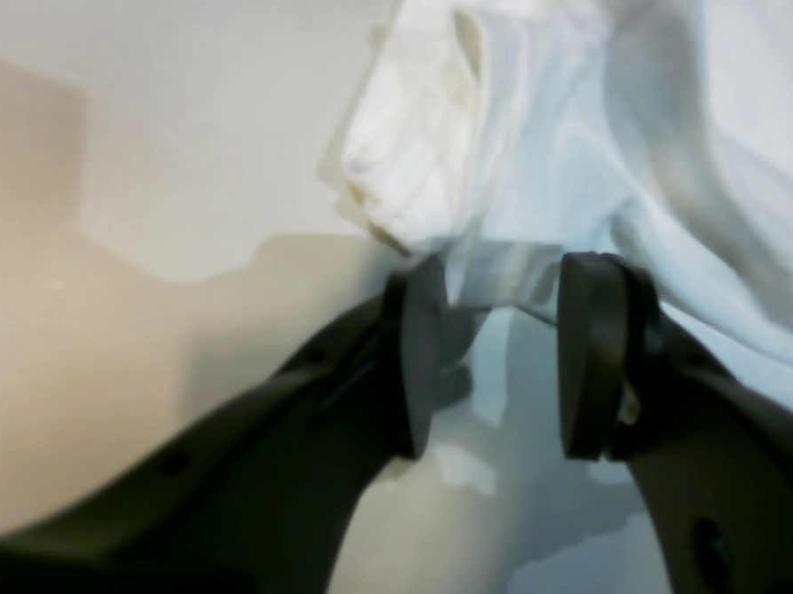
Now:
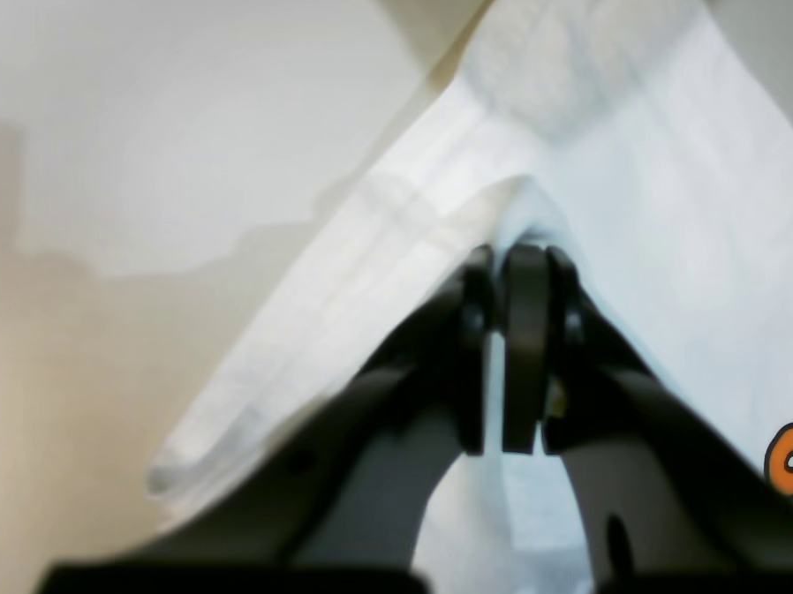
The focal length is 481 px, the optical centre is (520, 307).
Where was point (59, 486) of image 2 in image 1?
[114, 50]
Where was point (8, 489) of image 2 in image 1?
[52, 46]
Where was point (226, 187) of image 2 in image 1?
out of view
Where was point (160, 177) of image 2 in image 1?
out of view
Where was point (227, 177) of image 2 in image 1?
out of view
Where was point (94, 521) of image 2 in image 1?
[167, 103]
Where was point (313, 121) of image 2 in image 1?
out of view
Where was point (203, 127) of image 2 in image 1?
out of view
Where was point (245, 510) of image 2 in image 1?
on the gripper
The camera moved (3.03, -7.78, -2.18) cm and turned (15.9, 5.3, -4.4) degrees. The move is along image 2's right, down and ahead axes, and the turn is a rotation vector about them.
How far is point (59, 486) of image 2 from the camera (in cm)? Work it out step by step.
In image 1: (114, 50)
Lens distortion: too large to triangulate
Estimated depth ≈ 12.1 cm
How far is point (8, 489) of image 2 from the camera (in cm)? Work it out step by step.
In image 1: (52, 46)
Lens distortion: too large to triangulate
Estimated depth ≈ 11.7 cm
